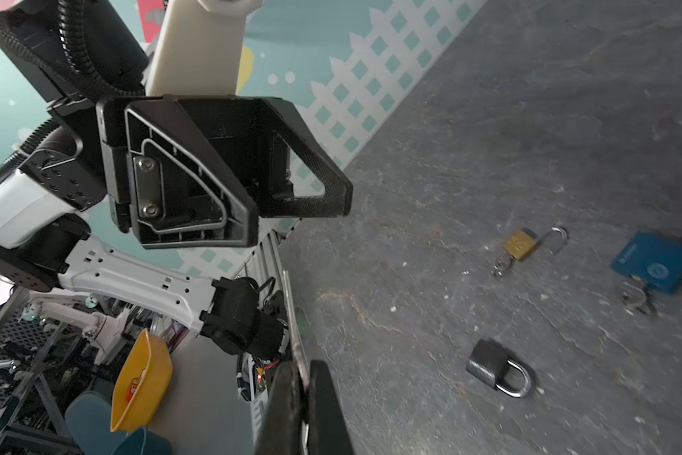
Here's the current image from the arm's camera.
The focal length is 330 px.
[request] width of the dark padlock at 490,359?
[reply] ~3.1 cm
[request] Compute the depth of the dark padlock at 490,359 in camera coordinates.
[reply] ~29.9 cm
